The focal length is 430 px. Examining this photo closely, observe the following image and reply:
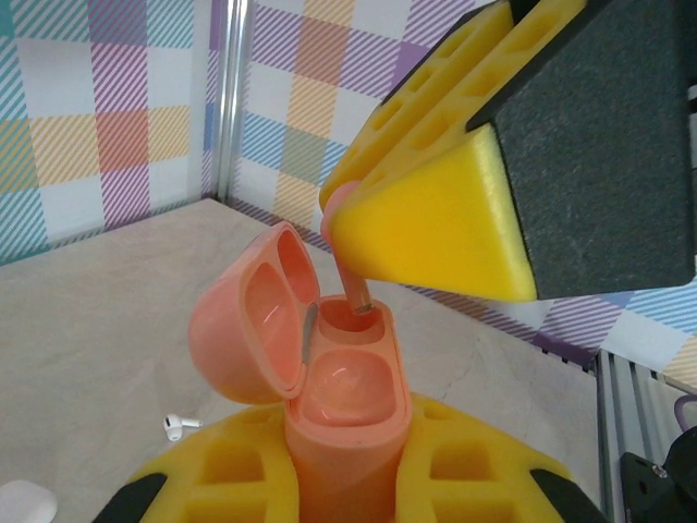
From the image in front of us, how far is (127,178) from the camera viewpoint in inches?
26.50

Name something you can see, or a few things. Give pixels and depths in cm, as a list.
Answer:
- open salmon-pink charging case [346, 398]: 7.6 cm

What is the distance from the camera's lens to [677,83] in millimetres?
64

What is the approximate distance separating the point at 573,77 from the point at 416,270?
41mm

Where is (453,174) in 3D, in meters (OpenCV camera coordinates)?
(0.018, -0.014, 0.070)

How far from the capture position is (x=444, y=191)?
0.07 metres

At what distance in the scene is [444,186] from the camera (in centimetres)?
7.1

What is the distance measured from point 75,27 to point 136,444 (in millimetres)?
495

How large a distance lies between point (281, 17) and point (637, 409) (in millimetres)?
783

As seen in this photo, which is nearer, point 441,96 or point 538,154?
point 538,154

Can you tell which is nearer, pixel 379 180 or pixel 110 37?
pixel 379 180

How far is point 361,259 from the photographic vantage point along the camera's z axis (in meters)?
0.09

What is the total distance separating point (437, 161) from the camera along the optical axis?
7.0 cm

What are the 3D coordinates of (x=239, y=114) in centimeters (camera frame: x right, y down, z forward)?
(-19.4, -27.8, 80.1)

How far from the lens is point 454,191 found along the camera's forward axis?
2.80 inches

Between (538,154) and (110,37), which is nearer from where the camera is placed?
(538,154)

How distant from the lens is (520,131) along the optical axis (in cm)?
6.5
